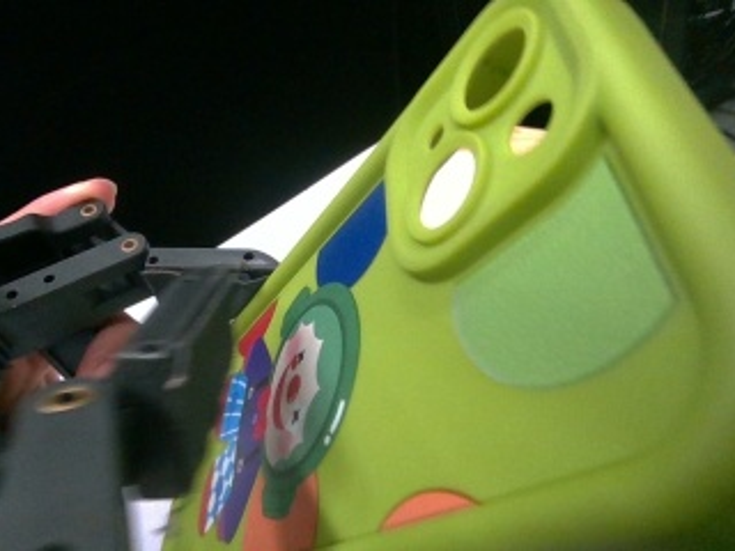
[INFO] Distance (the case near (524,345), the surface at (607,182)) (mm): 17
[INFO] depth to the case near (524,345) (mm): 50
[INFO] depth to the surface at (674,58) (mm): 1354
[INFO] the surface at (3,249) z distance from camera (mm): 129
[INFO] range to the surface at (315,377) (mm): 92
